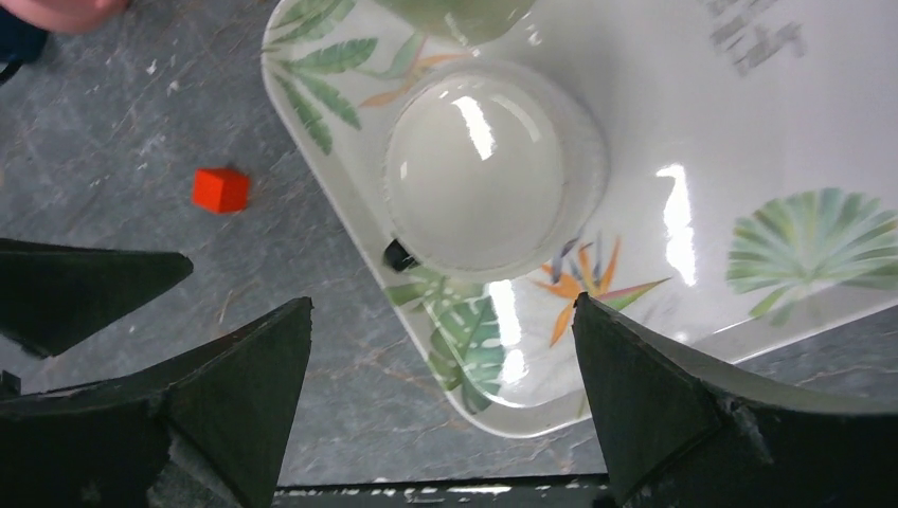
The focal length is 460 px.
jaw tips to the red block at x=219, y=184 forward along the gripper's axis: 6.0 inches
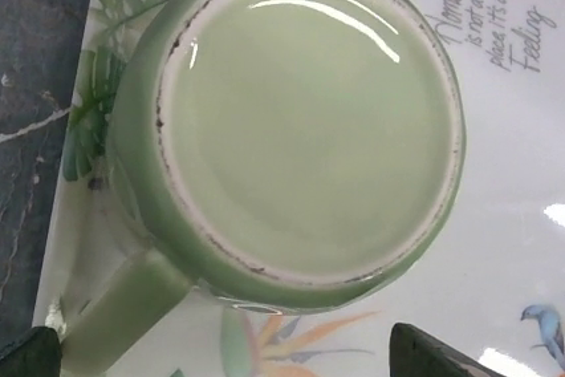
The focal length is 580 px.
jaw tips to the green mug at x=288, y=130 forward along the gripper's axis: 0.7 inches
